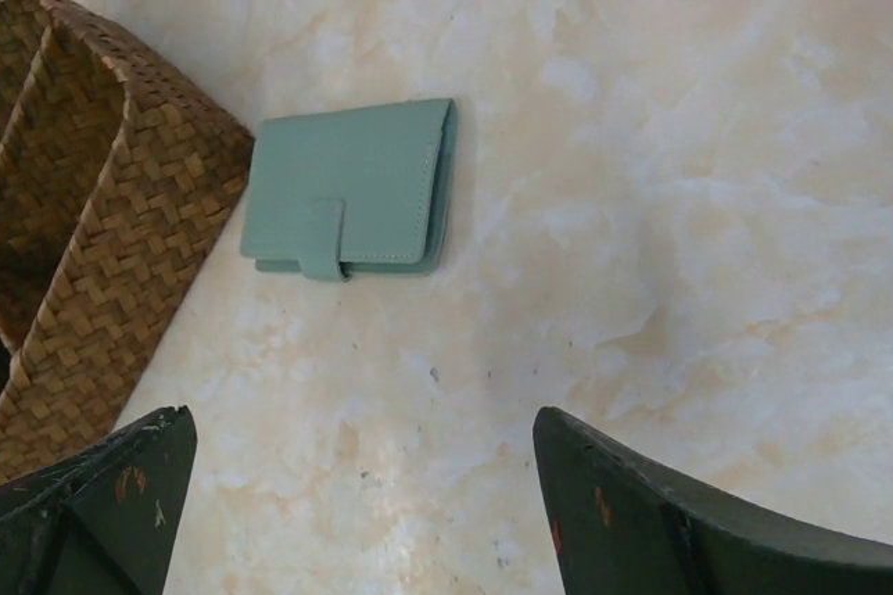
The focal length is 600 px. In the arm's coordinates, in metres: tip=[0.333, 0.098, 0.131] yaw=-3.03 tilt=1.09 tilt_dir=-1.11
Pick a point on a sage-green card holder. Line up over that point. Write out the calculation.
Sage-green card holder: pixel (351, 167)
Going straight down, the gripper lands at: (518, 415)
Gap right in the image ≈ -0.067 m
Gap up in the image ≈ 0.111 m
Image right, in the arm's axes = (cos(yaw), sin(yaw)) = (cos(-3.03), sin(-3.03)) = (-0.994, -0.111)
Image up, in the arm's axes = (-sin(yaw), cos(yaw)) = (0.111, -0.994)
Move = gap right · image right + gap up · image up = -0.067 · (-0.994, -0.111) + 0.111 · (0.111, -0.994) = (0.079, -0.103) m
New position = tip + move = (0.333, 0.098) + (0.079, -0.103) = (0.412, -0.005) m
Distance to move = √(0.079² + (-0.103)²) = 0.130 m
Lined up before the move (within 0.02 m)? 0.130 ≥ 0.02, so no
